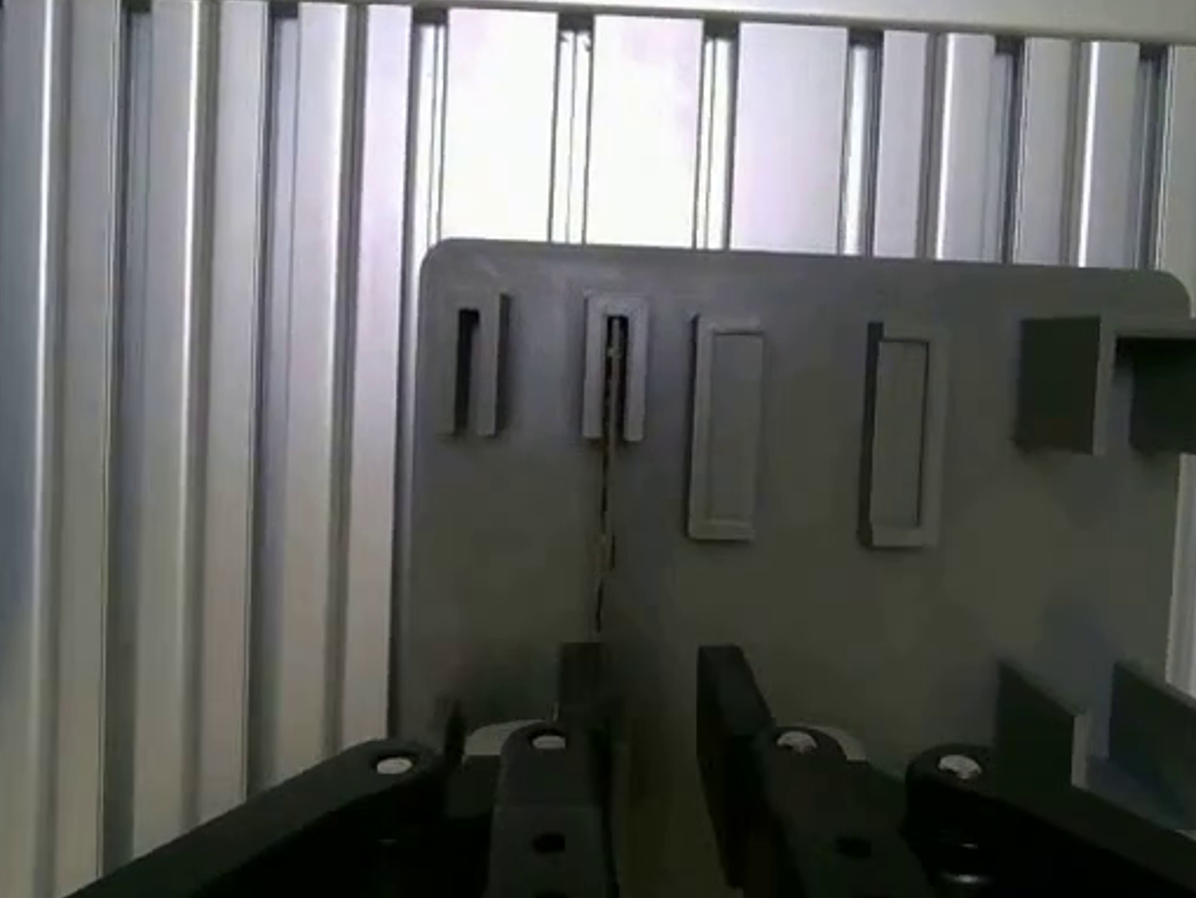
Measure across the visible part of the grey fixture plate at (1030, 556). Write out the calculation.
Real size ≈ 20.9 cm
Edges: (401, 567), (1169, 607)
Size in the image = √((1169 - 401)² + (607 - 567)²) = 769 px
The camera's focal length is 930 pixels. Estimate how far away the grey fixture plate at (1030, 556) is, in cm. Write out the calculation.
Depth = focal length × real size / size in the image = 930 × 20.9 / 769 = 25.3 cm
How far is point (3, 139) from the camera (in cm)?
24.8
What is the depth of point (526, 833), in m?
0.088
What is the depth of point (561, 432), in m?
0.246
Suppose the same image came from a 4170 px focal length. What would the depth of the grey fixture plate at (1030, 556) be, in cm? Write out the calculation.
Depth = focal length × real size / size in the image = 4170 × 20.9 / 769 = 113.3 cm
